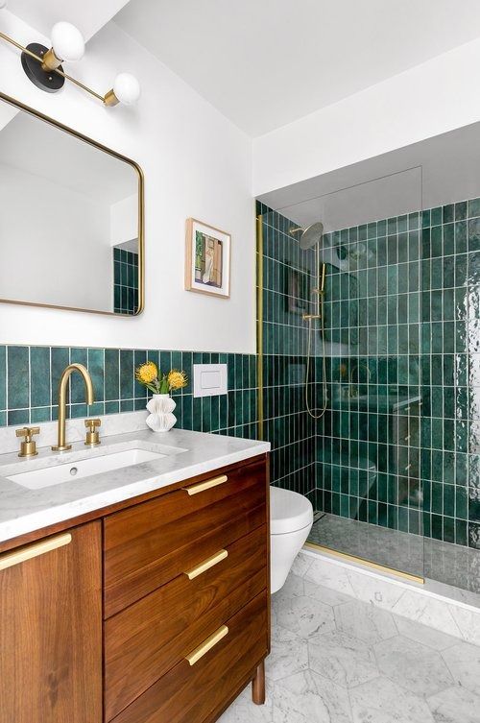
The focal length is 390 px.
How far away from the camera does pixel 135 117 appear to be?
5.32ft

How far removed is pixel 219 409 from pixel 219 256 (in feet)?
2.66

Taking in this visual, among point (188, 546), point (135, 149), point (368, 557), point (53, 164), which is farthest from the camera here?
point (368, 557)

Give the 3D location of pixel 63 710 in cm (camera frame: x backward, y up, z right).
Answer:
(-75, -68, -34)

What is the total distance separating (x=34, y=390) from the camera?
1.28 m

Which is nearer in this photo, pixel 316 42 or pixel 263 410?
pixel 316 42

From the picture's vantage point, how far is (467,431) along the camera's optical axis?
8.09 ft

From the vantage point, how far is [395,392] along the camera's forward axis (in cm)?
208

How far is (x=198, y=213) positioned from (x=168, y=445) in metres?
1.20

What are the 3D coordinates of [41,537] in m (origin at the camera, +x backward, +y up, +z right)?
(-0.72, -0.33, -0.37)

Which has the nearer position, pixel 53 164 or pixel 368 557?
pixel 53 164

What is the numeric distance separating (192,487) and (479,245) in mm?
2411

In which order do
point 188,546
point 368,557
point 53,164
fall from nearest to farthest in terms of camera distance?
point 188,546
point 53,164
point 368,557

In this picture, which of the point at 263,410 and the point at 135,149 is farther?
the point at 263,410

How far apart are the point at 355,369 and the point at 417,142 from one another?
3.72ft

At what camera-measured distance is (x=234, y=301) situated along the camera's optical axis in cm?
220

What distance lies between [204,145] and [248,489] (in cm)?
173

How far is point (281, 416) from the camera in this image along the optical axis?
7.87ft

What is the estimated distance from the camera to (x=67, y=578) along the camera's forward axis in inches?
29.7

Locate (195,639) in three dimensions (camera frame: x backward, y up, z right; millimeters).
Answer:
(-1037, -750, -120)

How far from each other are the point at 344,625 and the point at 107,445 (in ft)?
4.50

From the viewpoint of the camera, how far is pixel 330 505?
2.37 m

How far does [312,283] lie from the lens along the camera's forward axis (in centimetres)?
229
